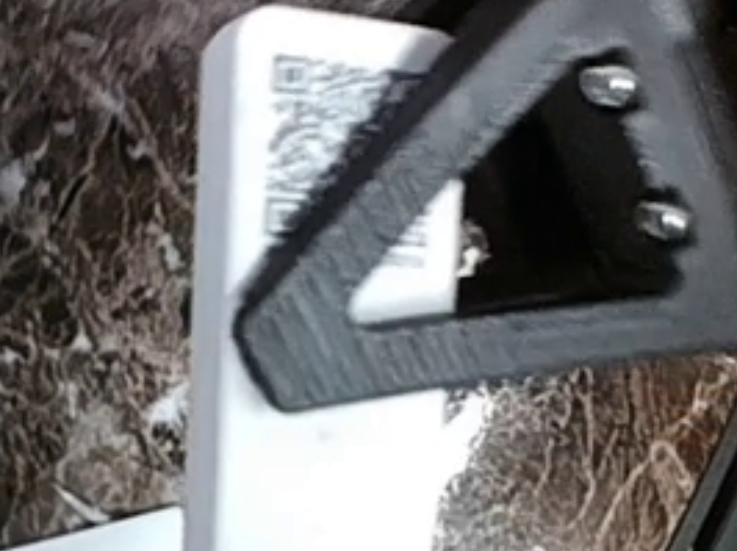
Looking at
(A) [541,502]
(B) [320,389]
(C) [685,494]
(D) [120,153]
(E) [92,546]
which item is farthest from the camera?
(C) [685,494]

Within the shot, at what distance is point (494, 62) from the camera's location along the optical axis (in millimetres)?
126

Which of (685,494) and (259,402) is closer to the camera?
(259,402)

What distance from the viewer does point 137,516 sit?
25.1cm

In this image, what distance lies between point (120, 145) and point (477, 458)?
14.6 centimetres

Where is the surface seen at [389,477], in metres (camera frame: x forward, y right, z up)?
(0.136, 0.003, -0.029)

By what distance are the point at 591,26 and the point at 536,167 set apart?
31mm

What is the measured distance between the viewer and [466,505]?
0.29 metres

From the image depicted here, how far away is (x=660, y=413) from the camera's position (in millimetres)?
325

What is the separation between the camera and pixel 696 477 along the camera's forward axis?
32.5cm

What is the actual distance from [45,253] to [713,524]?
0.810 ft

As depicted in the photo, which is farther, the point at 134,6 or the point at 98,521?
the point at 134,6

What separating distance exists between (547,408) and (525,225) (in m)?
0.16

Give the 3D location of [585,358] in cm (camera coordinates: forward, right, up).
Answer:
(13.5, 3.2, -1.1)

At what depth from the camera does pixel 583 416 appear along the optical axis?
0.31m

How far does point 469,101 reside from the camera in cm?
12.6

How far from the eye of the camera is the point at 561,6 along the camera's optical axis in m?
0.13

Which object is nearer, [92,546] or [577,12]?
[577,12]

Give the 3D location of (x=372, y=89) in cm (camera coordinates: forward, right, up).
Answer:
(13.2, 0.1, 2.6)

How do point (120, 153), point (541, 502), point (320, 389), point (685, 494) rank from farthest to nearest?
point (685, 494)
point (541, 502)
point (120, 153)
point (320, 389)

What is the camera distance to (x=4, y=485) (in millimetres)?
241

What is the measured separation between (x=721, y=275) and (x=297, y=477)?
6.9cm

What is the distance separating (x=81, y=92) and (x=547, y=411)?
0.584 feet
